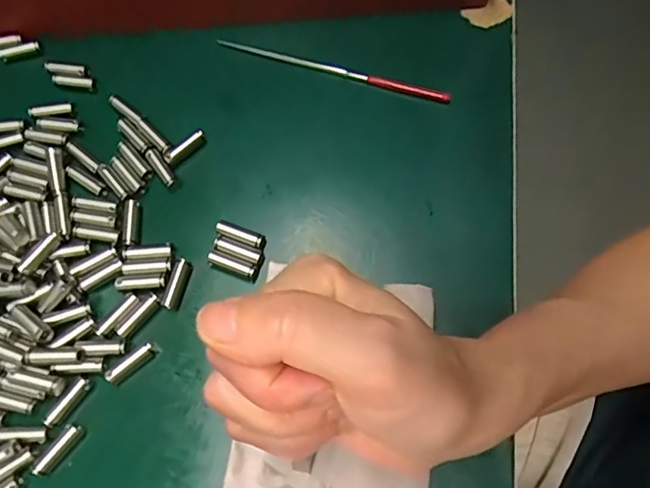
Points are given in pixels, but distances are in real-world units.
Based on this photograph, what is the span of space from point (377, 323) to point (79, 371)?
17.0cm

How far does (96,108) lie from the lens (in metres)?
0.303

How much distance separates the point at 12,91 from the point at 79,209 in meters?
0.091

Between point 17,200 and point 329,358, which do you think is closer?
point 329,358

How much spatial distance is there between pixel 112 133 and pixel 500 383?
0.238 meters

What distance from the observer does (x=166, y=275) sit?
265 mm

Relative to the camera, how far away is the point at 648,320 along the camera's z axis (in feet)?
0.758

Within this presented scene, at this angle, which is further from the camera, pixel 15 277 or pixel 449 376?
pixel 15 277

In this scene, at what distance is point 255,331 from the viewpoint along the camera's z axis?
141 mm

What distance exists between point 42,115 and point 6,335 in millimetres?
125

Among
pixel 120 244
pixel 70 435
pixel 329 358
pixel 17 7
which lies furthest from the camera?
pixel 17 7

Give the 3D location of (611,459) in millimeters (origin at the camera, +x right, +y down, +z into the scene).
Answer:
(175, 131, 331)

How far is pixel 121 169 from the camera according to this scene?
0.288 meters

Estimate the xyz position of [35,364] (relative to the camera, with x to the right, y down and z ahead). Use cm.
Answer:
(-13.4, 5.5, 24.8)

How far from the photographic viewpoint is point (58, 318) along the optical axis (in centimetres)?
26.0

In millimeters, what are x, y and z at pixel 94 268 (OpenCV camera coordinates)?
(-115, 12, 268)

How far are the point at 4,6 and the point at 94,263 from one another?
0.173 metres

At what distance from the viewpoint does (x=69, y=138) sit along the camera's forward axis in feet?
0.977

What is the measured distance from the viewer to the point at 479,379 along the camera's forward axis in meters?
0.168

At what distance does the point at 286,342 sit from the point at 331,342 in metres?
0.012

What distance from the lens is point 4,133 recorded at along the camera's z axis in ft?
0.981

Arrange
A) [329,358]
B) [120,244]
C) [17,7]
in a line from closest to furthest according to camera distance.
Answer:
[329,358]
[120,244]
[17,7]

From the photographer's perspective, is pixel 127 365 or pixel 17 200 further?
pixel 17 200
